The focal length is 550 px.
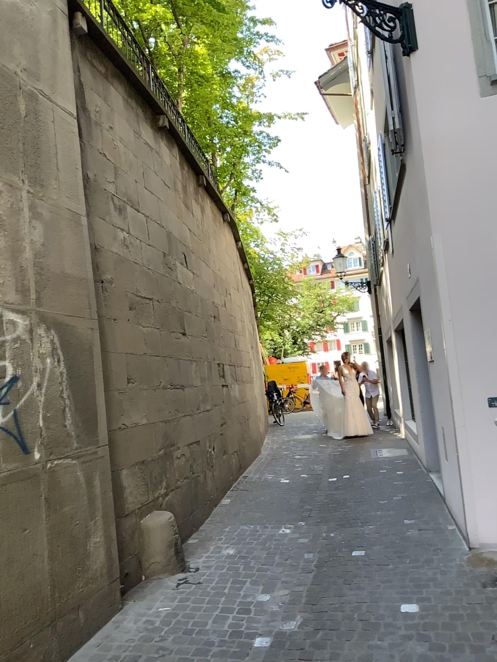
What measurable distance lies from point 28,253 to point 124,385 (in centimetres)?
148

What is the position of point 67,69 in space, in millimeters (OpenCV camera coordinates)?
(-1343, -1914, 4078)

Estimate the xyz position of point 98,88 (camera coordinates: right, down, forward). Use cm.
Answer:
(-136, -217, 497)

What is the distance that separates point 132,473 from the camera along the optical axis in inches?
173

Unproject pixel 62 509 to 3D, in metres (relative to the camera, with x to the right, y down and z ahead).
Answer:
(-1.11, 1.07, 3.29)

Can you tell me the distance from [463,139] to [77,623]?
14.5ft

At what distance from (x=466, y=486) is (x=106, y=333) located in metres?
2.91

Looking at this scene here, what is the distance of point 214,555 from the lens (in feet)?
15.4

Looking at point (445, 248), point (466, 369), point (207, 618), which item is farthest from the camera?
point (445, 248)

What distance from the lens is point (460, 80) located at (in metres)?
4.42

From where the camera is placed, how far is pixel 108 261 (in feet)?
14.8

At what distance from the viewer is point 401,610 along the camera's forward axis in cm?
338

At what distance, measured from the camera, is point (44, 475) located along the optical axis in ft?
10.4

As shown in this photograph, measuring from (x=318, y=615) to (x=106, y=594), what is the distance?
1.39m

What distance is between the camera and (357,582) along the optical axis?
152 inches

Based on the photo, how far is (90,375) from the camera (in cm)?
381

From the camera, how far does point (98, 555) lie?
11.9ft

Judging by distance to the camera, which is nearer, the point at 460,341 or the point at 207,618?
the point at 207,618

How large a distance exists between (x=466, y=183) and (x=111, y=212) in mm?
2941

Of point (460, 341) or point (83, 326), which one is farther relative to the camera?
point (460, 341)

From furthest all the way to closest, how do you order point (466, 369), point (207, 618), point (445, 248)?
point (445, 248) > point (466, 369) > point (207, 618)

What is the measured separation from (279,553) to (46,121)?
3.74 metres
